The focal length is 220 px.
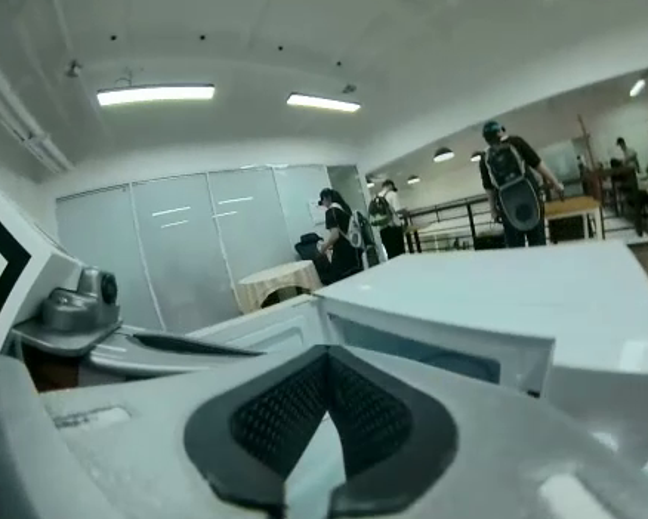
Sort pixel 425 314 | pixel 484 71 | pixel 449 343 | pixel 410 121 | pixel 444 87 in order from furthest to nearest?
pixel 410 121 > pixel 444 87 > pixel 484 71 > pixel 425 314 > pixel 449 343

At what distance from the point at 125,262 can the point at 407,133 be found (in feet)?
15.93

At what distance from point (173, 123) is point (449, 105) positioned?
426.7cm

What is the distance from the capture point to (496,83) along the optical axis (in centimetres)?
209.8

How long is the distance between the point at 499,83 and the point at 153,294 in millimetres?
5629

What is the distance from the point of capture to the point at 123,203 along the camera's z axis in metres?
2.31

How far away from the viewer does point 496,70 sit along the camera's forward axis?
2003 millimetres

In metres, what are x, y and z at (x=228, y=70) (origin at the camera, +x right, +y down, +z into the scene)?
(-1.338, -2.547, 2.287)

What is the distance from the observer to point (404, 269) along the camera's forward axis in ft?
1.32

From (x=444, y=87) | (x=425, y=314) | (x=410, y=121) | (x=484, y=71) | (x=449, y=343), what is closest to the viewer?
(x=449, y=343)

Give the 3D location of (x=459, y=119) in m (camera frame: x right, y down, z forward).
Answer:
(2.119, -2.146, 2.728)

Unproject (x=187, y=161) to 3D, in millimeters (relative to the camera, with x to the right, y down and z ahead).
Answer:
(-1994, -1366, 2748)

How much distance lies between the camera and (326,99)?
246.8 cm

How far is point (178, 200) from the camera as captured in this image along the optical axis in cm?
272.9

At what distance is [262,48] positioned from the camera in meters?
2.09

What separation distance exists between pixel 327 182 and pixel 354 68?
208.7 centimetres

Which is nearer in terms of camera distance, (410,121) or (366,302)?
(366,302)

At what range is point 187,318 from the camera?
9.308 feet

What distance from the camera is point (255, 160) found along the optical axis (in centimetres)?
328.7

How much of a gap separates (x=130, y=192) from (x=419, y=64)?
491.7cm

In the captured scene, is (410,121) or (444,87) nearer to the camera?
(444,87)

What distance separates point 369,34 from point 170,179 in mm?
3456

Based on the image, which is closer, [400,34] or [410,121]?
[400,34]
